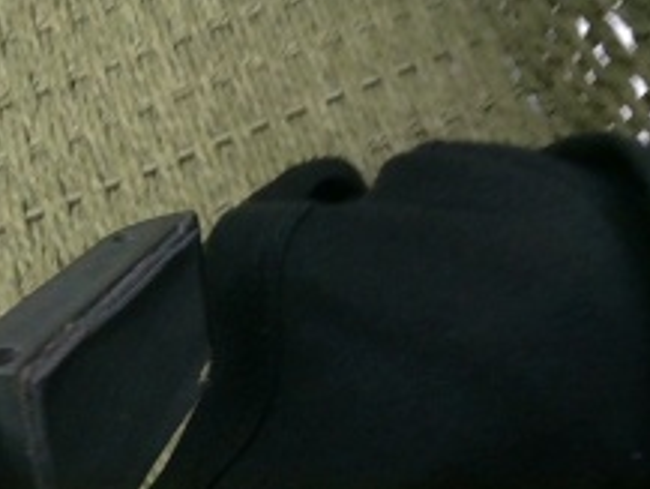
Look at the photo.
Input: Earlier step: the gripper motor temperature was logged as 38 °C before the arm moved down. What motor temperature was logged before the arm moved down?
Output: The logged motor temperature was 38 °C.
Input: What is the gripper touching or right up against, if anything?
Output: The dark gripper part at the left appears to be right up against a dark cloth.
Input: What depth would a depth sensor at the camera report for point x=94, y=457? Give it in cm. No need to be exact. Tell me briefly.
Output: The picture puts point x=94, y=457 at a depth of 7 cm.
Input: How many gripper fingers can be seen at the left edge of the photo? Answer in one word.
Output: One
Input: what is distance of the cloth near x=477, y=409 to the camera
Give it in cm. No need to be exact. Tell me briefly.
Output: The depth of the cloth near x=477, y=409 is 11 cm.
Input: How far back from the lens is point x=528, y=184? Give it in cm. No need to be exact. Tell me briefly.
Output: The z-distance from the camera to point x=528, y=184 is 13 cm.
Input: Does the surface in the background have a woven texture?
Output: Yes, it has a woven texture.
